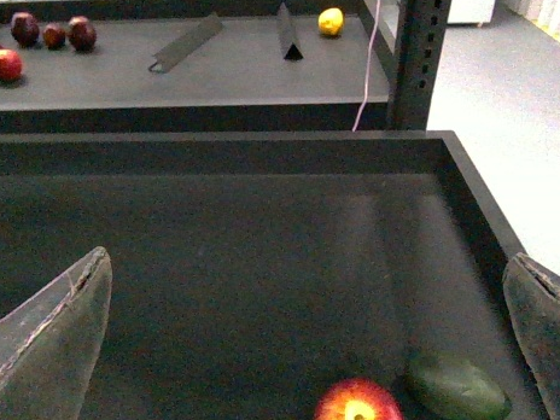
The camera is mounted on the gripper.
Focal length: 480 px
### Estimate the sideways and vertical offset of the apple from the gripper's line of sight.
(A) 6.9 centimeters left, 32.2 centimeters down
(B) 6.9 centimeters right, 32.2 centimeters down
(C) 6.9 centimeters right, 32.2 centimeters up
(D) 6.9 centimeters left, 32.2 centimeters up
(B)

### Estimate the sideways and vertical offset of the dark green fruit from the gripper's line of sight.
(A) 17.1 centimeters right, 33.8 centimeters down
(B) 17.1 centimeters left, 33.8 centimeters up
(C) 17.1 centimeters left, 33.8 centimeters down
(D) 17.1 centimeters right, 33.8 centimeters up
(A)

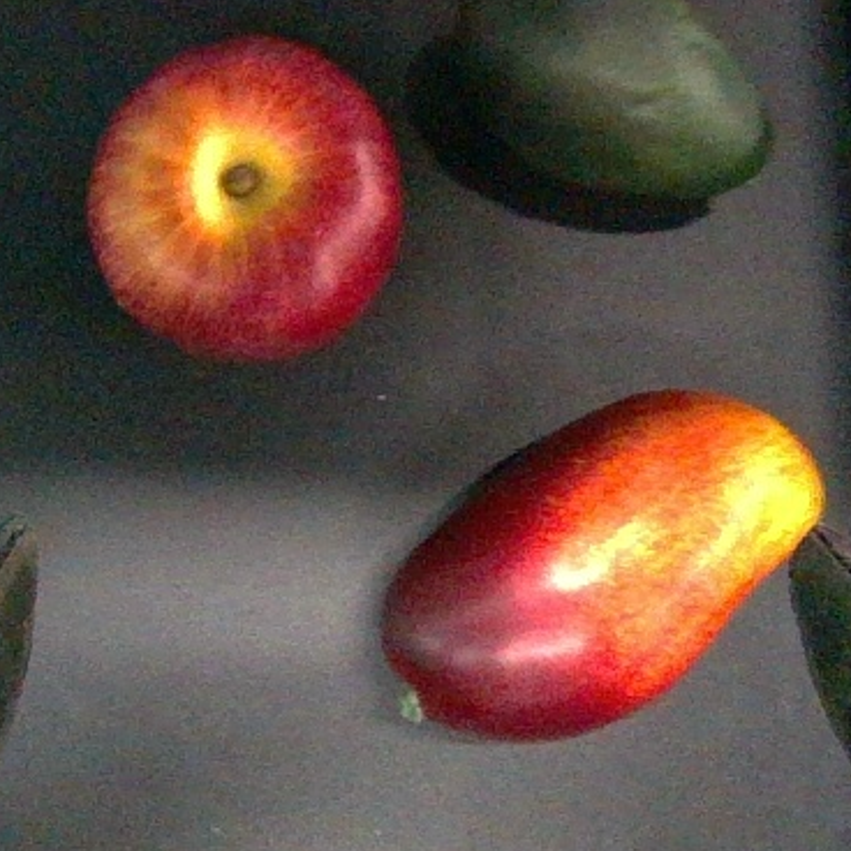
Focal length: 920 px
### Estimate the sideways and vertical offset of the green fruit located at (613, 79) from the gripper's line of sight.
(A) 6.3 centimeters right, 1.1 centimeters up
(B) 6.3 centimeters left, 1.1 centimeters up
(A)

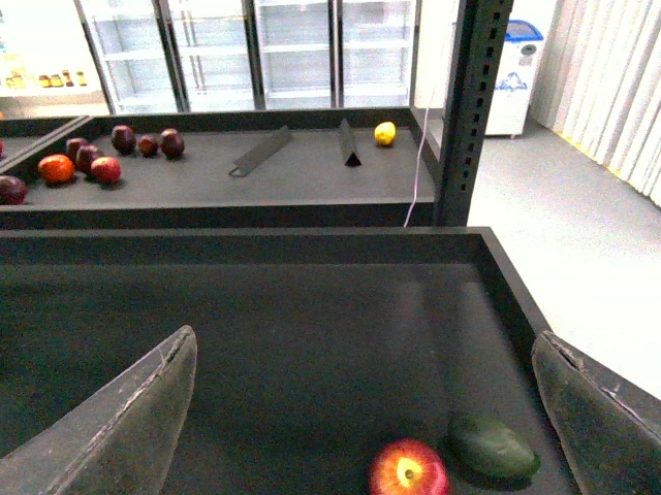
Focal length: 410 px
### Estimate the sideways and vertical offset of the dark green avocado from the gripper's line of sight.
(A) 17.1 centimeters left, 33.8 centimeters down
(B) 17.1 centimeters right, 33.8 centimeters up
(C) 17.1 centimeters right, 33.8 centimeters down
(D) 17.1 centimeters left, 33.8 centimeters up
(C)

